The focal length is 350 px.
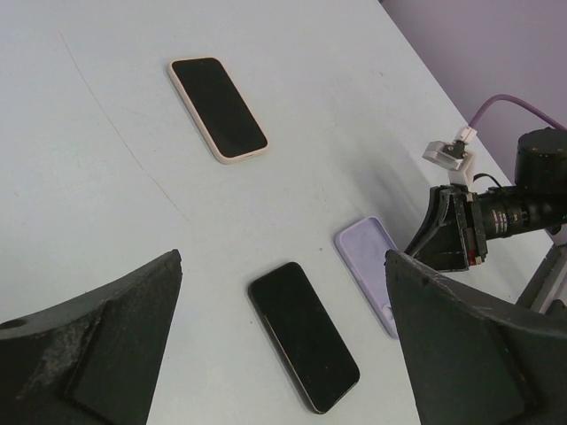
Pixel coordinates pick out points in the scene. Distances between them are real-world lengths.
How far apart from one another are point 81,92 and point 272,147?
221 millimetres

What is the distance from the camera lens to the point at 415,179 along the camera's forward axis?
0.571 m

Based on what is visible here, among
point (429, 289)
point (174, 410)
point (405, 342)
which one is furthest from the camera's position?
point (174, 410)

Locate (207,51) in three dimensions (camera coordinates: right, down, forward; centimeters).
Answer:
(-10.7, -22.2, 46.6)

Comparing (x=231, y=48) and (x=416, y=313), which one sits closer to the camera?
(x=416, y=313)

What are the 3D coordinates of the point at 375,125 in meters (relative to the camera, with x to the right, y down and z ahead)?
(0.148, -0.151, 0.577)

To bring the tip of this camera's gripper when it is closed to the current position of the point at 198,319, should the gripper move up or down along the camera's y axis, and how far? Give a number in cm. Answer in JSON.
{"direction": "down", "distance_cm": 8.0}

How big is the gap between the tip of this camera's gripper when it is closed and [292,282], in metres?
0.236

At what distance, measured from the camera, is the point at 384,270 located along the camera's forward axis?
45.6cm

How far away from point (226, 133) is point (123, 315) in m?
0.341

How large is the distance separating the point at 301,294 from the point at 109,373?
11.73 inches

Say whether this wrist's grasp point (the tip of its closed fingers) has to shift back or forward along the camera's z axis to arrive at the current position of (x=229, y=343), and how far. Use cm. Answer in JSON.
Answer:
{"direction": "forward", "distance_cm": 17.9}

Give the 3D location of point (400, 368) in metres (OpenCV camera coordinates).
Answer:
(0.134, 0.182, 0.407)

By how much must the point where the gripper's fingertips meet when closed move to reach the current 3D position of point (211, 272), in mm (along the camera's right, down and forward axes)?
(-74, 40, 198)

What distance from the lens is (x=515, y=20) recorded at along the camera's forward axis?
0.674m

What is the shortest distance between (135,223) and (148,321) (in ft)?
0.789

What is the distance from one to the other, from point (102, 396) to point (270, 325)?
27.0 cm

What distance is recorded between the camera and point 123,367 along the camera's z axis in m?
0.098

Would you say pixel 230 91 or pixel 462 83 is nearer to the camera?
pixel 230 91

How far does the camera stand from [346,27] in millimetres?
661

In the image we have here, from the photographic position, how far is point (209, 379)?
0.308m

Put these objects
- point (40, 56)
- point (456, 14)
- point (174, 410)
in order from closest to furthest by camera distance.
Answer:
point (174, 410), point (40, 56), point (456, 14)

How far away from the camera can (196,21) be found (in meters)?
0.478

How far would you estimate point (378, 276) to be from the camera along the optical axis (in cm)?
44.8

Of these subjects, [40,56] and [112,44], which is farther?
[112,44]

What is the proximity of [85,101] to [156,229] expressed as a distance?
0.158 meters

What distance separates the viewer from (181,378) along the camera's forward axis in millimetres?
298
